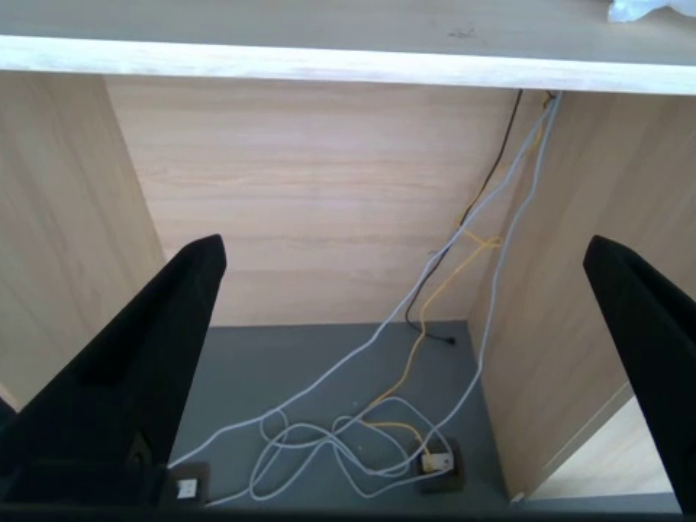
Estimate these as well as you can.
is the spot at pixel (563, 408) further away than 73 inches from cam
no
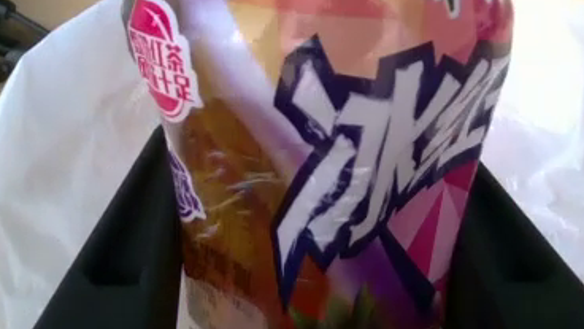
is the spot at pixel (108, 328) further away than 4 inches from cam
no
